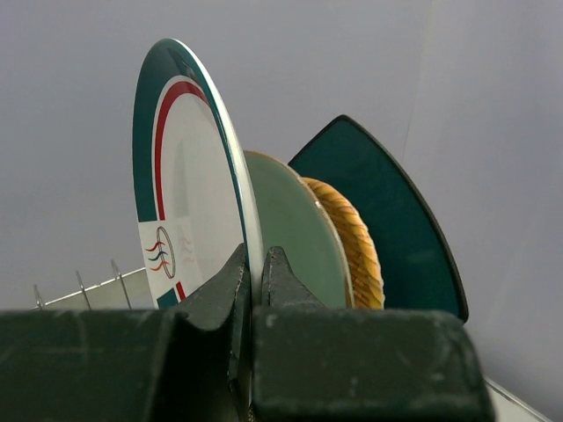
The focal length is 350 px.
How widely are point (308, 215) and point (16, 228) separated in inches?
11.57

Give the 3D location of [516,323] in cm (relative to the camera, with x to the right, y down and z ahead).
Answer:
(42.4, 19.2, 59.8)

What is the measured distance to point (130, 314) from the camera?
0.114 ft

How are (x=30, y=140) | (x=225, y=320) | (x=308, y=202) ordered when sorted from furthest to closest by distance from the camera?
(x=30, y=140) > (x=308, y=202) > (x=225, y=320)

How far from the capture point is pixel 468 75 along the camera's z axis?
0.55m

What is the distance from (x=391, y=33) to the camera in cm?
52.9

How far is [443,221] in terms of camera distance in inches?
25.68

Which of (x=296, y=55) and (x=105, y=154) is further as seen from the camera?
(x=296, y=55)

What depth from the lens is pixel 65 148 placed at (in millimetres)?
326

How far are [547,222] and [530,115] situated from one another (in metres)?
0.17

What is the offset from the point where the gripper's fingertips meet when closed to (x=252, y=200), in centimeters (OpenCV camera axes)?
(-0.3, -2.2, -2.5)

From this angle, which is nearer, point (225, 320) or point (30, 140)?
point (225, 320)

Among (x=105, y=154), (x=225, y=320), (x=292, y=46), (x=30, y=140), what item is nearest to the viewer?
(x=225, y=320)

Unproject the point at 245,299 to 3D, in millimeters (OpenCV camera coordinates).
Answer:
(-8, 24, 96)

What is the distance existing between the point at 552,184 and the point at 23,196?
2.198ft

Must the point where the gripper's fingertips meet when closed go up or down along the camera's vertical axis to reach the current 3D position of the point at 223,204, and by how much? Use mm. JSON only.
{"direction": "up", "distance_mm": 22}

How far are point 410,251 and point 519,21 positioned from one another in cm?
46.8

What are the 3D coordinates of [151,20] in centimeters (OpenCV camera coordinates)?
(-12.0, -18.8, 33.2)

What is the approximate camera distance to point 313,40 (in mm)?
451

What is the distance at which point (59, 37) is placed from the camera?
295mm

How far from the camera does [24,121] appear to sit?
30.1 cm

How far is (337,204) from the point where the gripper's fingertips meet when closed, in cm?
9.0

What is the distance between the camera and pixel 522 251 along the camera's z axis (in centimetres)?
55.8

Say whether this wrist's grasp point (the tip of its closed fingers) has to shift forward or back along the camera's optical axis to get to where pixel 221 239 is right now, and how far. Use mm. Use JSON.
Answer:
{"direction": "forward", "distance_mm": 57}

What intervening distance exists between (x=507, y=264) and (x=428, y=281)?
47.9cm

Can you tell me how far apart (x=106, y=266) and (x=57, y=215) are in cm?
7.9
